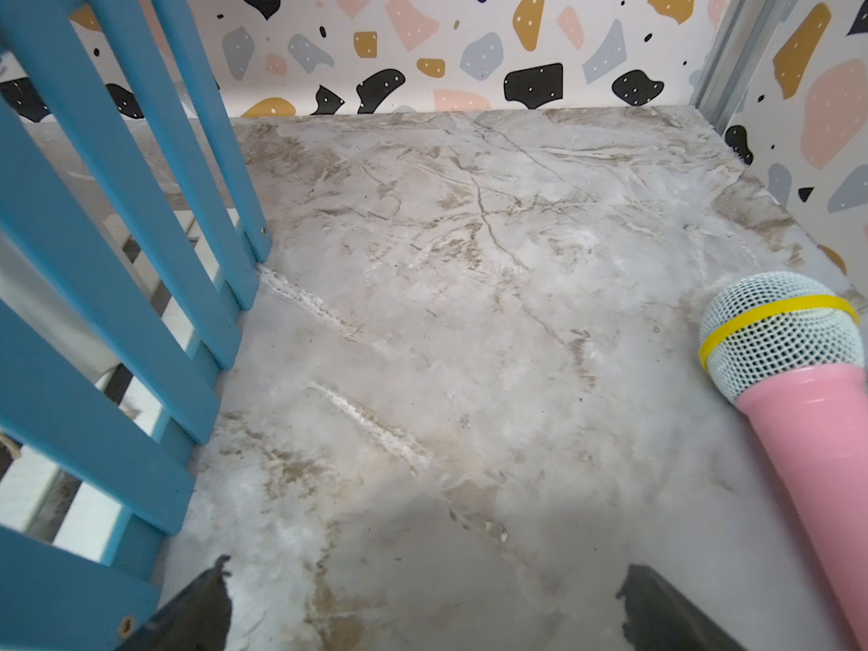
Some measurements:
Input: What's the horizontal offset of the pink toy microphone from the tool tip in this view in centimetres?
Output: 12.8 right
Input: Compute the distance along the gripper's forward axis from the finger tips to the pink toy microphone. (Unit: centimetres)
Output: 7.2
Input: In the wrist-mounted camera's picture, how far above or below the tool's aim does the pink toy microphone appear in centimetres?
Output: 2.2 up
